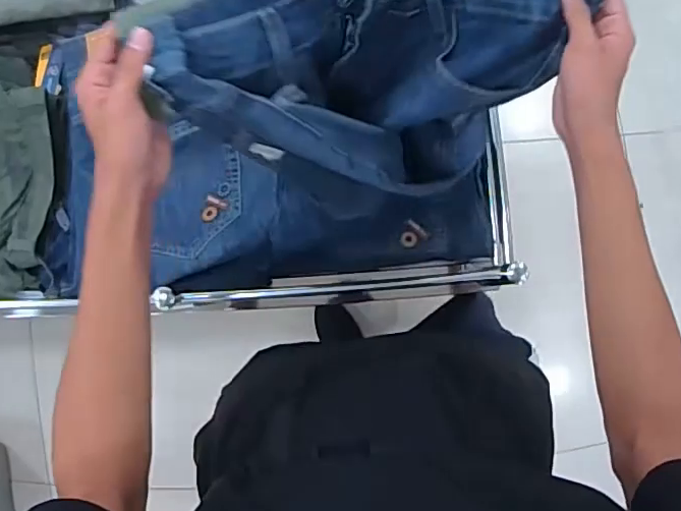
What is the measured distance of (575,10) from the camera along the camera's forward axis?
16.86 inches

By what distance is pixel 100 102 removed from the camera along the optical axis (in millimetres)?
399

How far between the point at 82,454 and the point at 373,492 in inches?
8.09

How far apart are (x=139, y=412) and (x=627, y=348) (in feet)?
1.173

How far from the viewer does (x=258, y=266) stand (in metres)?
0.687

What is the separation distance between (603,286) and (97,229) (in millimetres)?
370

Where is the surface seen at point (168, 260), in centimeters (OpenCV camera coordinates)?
(-19.1, 0.8, 67.7)

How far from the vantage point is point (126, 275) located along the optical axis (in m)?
0.423

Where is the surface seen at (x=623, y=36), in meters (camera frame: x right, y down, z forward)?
(0.220, -0.166, 0.426)

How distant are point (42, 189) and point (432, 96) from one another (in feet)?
1.583

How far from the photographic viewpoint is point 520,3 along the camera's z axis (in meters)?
0.446

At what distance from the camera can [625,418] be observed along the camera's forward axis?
420mm

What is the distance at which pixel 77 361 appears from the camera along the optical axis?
41.2 centimetres

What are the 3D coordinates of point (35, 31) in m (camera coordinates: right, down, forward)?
(-0.422, -0.300, 0.744)

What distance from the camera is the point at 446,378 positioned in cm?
56.3

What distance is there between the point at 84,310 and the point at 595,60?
16.55 inches

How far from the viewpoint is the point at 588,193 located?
446 mm
